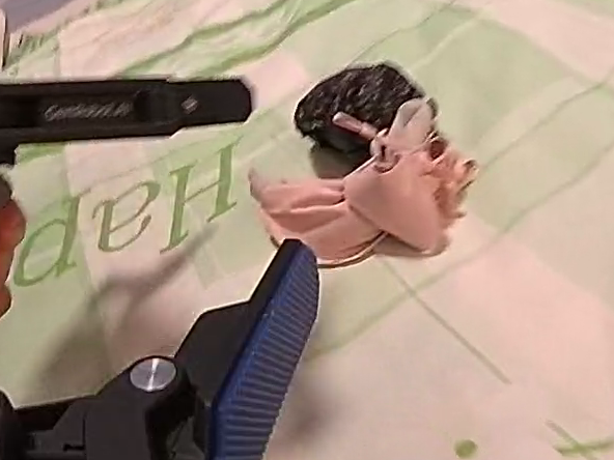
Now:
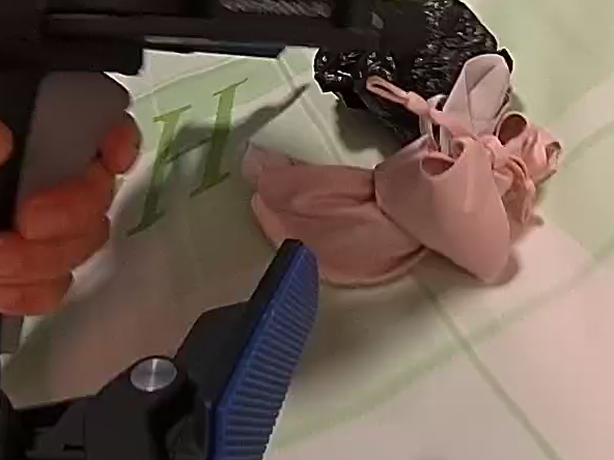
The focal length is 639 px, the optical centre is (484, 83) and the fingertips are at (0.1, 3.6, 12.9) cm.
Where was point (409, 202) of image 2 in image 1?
[369, 201]
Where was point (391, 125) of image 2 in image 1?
[353, 157]
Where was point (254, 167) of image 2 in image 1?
[256, 186]
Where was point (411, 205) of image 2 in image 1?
[371, 203]
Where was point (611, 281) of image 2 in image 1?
[514, 244]
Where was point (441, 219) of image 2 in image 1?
[389, 205]
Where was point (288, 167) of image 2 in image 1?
[281, 184]
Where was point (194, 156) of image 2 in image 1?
[206, 195]
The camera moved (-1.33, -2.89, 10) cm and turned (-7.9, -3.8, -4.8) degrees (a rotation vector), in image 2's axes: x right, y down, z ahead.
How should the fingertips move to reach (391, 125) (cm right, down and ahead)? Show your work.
Match in image 1: (353, 157)
Lens distortion: small
Without the rotation = (353, 157) rotated by (7.9, 3.8, 4.8) degrees = (395, 59)
Parallax in y = 59 - 125 = -66 px
Pixels from centre = 59 - 83 = -24 px
Depth = (focal length * move down - pixels from centre * move ahead) / parallax = (639 * (-2.89) - (-24) * 10) / (-66) = (-1846.71 - (-240)) / (-66) = -1606.71 / (-66) = 24.3 cm
Right of the camera = (x - centre x) * depth / focal length = (391 - 484) * 24.3 / 639 = -3.5 cm
Down from the camera = (y - centre y) * depth / focal length = (125 - 83) * 24.3 / 639 = 1.6 cm
From the fingertips = (right, down, depth) - fingertips = (-3.5, 1.6, 24.3) - (0.1, 3.6, 12.9) = (-3.6, -2.0, 11.4) cm
Is that point where the fingertips would close? no
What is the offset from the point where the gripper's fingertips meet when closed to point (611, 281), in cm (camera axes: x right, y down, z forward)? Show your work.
Match in image 1: (514, 244)
Lens distortion: small
Without the rotation = (514, 244) rotated by (7.9, 3.8, 4.8) degrees = (546, 157)
Parallax in y = 157 - 281 = -124 px
Pixels from centre = 157 - 83 = 74 px
Depth = (focal length * move down - pixels from centre * move ahead) / parallax = (639 * (-2.89) - 74 * 10) / (-124) = (-1846.71 - 740) / (-124) = -2586.71 / (-124) = 20.9 cm
Right of the camera ≈ 4.4 cm
Down from the camera ≈ 6.8 cm
From the fingertips = (right, down, depth) - fingertips = (4.4, 6.8, 20.9) - (0.1, 3.6, 12.9) = (4.3, 3.2, 8.0) cm
Is that point where the fingertips would close? no
